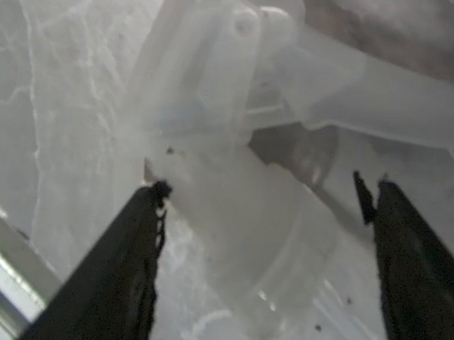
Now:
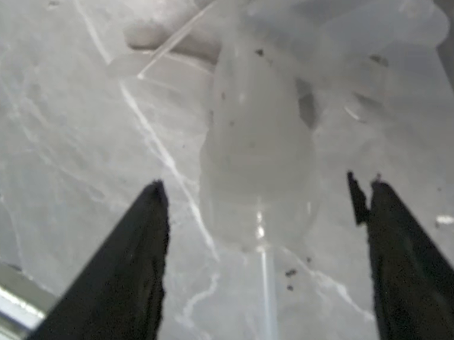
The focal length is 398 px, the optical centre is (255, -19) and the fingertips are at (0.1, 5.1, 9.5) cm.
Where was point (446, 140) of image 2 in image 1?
out of view
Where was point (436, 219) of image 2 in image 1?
out of view
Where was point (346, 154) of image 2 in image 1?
[427, 192]
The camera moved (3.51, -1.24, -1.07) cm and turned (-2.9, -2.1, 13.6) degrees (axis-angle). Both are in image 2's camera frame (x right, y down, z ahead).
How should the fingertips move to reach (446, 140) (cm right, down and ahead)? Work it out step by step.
Same point in image 1: out of view, so can't triangulate
Depth ≈ 11.7 cm
Right of the camera ≈ 5.6 cm
Down from the camera ≈ 4.4 cm
Offset = (right, down, depth) − fingertips = (5.6, 4.4, 11.7) − (0.1, 5.1, 9.5) = (5.5, -0.7, 2.2) cm
Between the fingers? no
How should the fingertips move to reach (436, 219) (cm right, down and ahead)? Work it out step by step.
Same point in image 1: out of view, so can't triangulate
Depth ≈ 12.8 cm
Right of the camera ≈ 5.8 cm
Down from the camera ≈ 7.2 cm
Offset = (right, down, depth) − fingertips = (5.8, 7.2, 12.8) − (0.1, 5.1, 9.5) = (5.7, 2.1, 3.3) cm
Between the fingers? no
